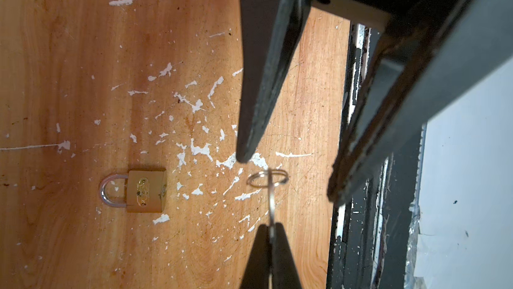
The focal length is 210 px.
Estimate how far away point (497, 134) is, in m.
0.329
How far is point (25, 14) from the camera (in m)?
0.239
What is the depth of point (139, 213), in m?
0.262
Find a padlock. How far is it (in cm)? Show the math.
Location: (145, 183)
Edge pixels: (99, 190), (165, 191)
Size in the image = √((165 − 99)² + (191 − 190)²) = 66 px
Physical size ≈ 8.0 cm
Depth = focal length × physical size / size in the image = 210 × 8.0 / 66 = 25.5 cm
